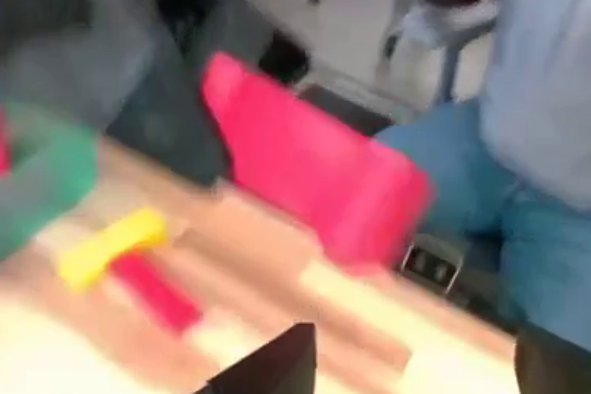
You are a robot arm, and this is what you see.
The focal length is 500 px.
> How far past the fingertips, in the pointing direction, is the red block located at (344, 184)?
About 0.025 meters.
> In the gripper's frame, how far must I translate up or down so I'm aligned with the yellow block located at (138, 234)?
Down by 0.058 meters.
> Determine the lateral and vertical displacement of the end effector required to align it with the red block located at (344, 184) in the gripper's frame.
Left by 0.017 meters, up by 0.030 meters.
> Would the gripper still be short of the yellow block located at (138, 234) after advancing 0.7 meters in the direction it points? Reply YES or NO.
NO.
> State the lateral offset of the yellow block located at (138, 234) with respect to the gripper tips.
Left by 0.192 meters.
